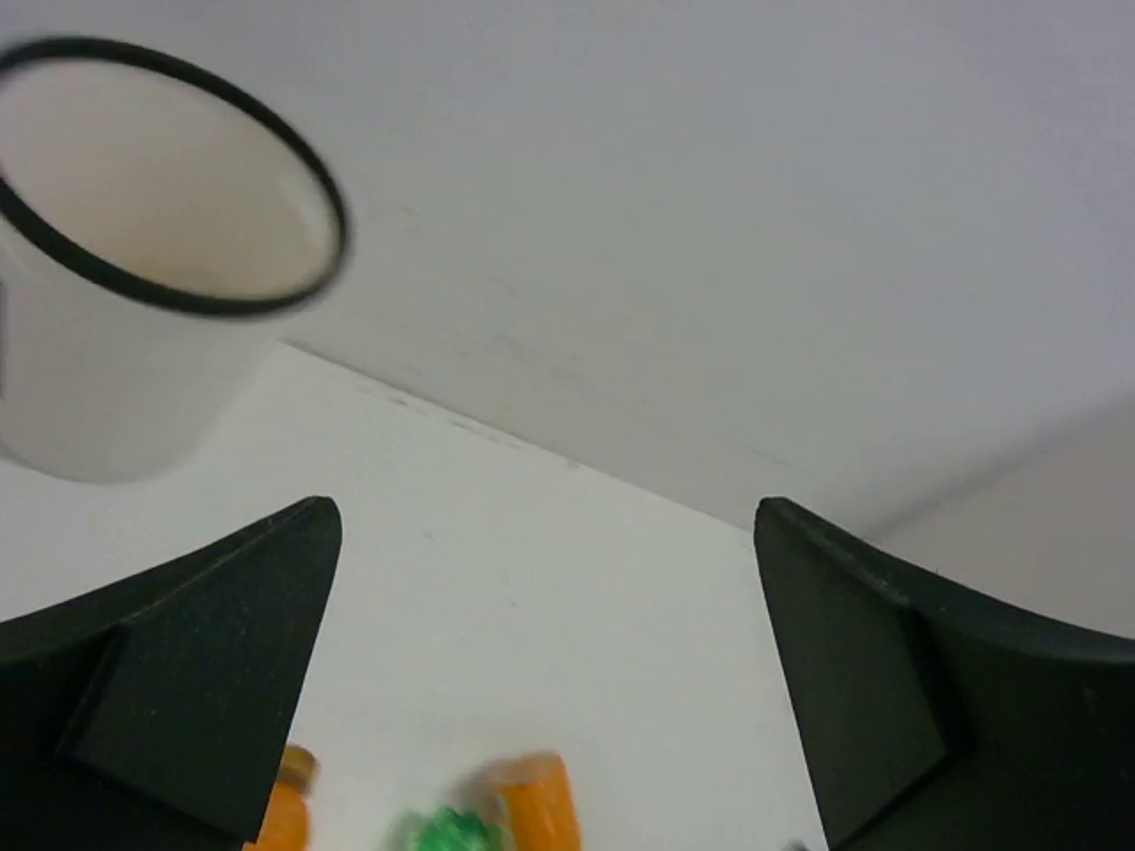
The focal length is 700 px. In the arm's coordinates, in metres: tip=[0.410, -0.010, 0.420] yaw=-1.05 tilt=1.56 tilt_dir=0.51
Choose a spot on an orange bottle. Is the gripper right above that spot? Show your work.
Orange bottle: at (293, 823)
Spot straight below the gripper: (121, 812)
Offset right in the image ≈ 0.086 m
Offset up in the image ≈ -0.004 m
Image right, in the arm's axes = (cos(yaw), sin(yaw)) = (cos(-1.05), sin(-1.05)) = (0.498, -0.867)
Image up, in the arm's axes = (-sin(yaw), cos(yaw)) = (0.867, 0.498)
Move = offset right * image right + offset up * image up = 0.086 * (0.498, -0.867) + (-0.004) * (0.867, 0.498) = (0.039, -0.077) m
New position = tip + move = (0.410, -0.010) + (0.039, -0.077) = (0.449, -0.087) m
Length of the move = sqrt(0.039^2 + (-0.077)^2) = 0.086 m
Lined up (within 0.02 m)? 0.086 >= 0.02, so no
